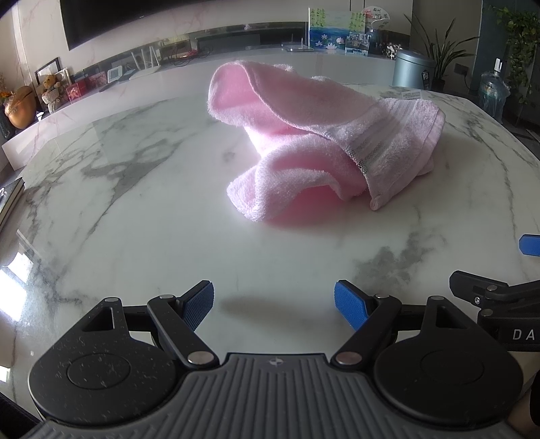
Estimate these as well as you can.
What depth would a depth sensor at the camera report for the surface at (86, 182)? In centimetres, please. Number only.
24.4

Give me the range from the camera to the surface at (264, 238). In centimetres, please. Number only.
17.6

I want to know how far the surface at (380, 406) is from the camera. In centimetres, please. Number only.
4.1

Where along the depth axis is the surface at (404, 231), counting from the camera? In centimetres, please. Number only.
17.3

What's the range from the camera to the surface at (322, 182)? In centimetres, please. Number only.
16.1

